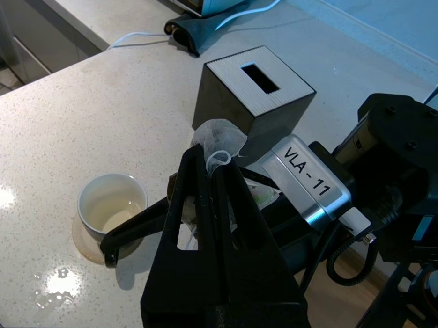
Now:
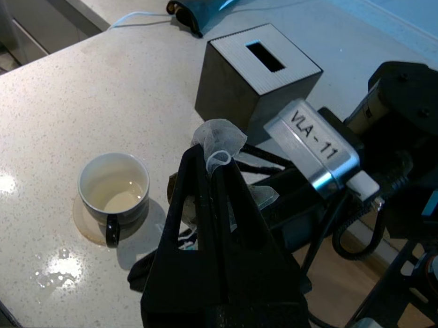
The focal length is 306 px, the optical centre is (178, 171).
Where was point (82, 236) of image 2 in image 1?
[81, 255]
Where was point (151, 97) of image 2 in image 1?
[149, 115]
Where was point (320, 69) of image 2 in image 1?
[313, 91]
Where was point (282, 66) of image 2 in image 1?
[277, 87]
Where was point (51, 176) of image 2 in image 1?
[50, 195]
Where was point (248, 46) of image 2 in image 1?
[243, 68]
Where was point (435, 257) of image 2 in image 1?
[431, 273]
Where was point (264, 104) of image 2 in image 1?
[259, 124]
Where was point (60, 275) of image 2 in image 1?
[59, 295]
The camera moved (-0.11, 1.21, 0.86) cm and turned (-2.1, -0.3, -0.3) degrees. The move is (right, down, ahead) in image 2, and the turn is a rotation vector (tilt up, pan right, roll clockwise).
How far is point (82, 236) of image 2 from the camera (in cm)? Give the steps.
Same point in image 1: (81, 255)
Lens distortion: small
Without the rotation = (81, 255) rotated by (2.1, 0.3, 0.3) degrees = (83, 242)
Disparity in y = 242 - 236 = 6 px, too small to triangulate
Depth by eye ≈ 44.4 cm
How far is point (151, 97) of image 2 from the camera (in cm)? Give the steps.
Same point in image 1: (149, 115)
Lens distortion: small
Without the rotation = (149, 115) rotated by (2.1, 0.3, 0.3) degrees = (151, 103)
Disparity in y = 103 - 97 = 6 px, too small to triangulate
Depth by eye ≈ 59.5 cm
